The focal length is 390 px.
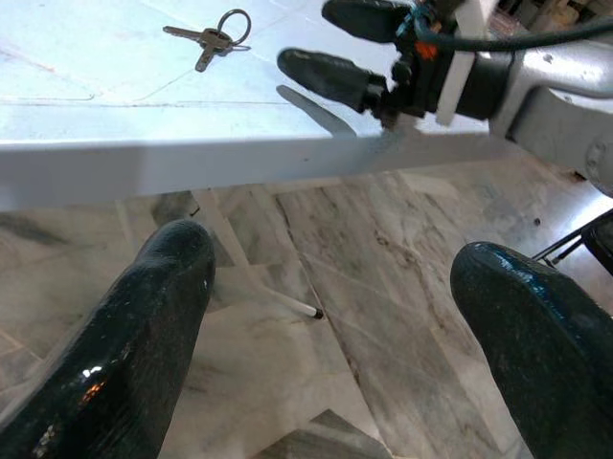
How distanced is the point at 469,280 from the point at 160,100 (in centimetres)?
19.8

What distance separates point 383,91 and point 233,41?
122 millimetres

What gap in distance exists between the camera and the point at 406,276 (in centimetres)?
123.5

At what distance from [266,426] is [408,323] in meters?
0.500

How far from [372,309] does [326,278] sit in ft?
0.517

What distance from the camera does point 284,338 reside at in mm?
952

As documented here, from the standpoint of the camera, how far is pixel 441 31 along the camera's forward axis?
0.716ft

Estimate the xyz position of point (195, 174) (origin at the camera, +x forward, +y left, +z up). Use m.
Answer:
(0.219, 0.066, 0.031)

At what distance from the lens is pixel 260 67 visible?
0.277 m

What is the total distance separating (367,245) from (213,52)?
1.021 metres

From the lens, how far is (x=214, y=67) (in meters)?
0.259

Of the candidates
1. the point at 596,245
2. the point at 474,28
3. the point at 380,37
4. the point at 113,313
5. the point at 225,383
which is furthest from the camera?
the point at 596,245

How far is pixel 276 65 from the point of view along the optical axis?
0.287 meters

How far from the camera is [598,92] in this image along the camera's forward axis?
21.0cm

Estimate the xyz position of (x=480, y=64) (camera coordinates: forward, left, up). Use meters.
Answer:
(0.221, -0.096, 0.095)

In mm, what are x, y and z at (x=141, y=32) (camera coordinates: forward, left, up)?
(254, 113, 131)

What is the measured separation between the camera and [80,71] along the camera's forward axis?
212 mm

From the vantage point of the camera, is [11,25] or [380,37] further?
[380,37]

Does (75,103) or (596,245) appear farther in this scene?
(596,245)

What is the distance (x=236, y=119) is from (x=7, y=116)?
0.111 m

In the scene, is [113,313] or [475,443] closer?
[113,313]

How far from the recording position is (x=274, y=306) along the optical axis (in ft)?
3.234

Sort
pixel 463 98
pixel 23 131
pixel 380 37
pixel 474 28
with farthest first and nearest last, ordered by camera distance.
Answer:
pixel 380 37 > pixel 463 98 > pixel 474 28 > pixel 23 131
